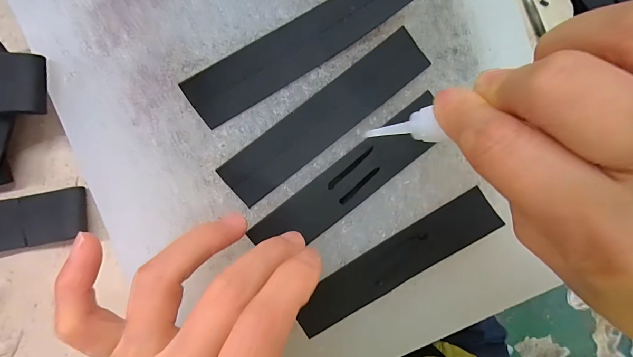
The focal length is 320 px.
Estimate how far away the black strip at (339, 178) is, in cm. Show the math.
Edges: (250, 240), (432, 97)
True size ~ 12.7 cm
Size in pixels = sqrt((432 - 250)**2 + (240 - 97)**2) = 231 px
Depth = focal length * true size / size in pixels = 320 * 12.7 / 231 = 17.6 cm
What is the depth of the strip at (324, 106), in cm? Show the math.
Edges: (231, 189), (418, 46)
True size ~ 12.6 cm
Size in pixels = sqrt((418 - 231)**2 + (189 - 46)**2) = 235 px
Depth = focal length * true size / size in pixels = 320 * 12.6 / 235 = 17.2 cm
